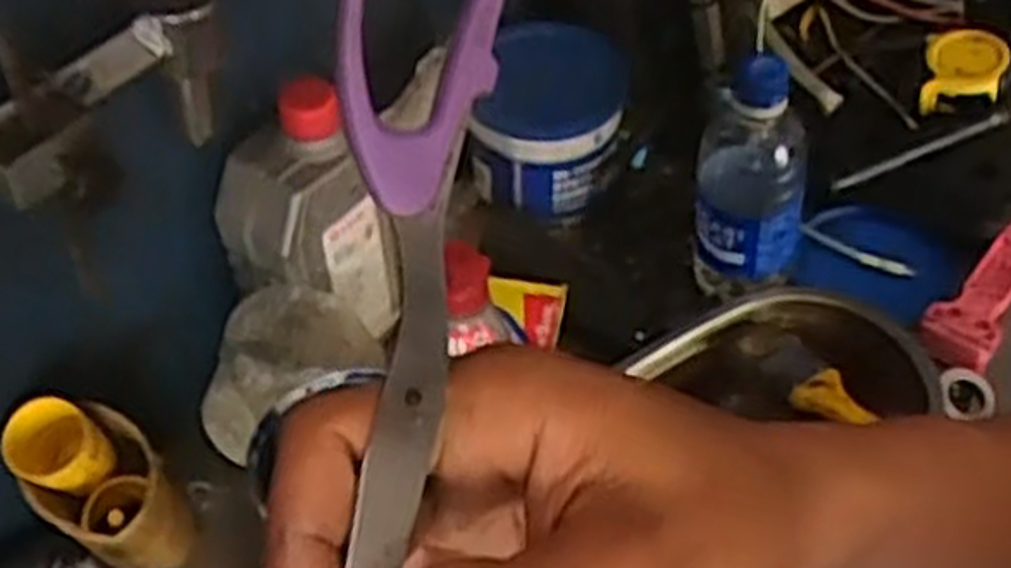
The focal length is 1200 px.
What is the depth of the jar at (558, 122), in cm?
79.0
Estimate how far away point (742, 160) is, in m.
0.68
